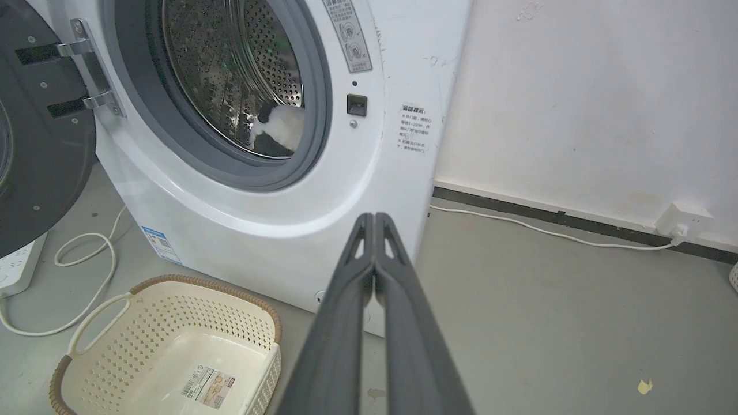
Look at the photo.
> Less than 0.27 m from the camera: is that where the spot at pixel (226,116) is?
no
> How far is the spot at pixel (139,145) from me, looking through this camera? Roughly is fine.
48 cm
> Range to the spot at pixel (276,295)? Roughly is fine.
60 cm
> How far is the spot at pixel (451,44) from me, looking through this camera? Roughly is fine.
23 cm
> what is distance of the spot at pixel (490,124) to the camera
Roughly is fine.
77 cm
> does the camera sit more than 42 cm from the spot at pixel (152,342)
yes
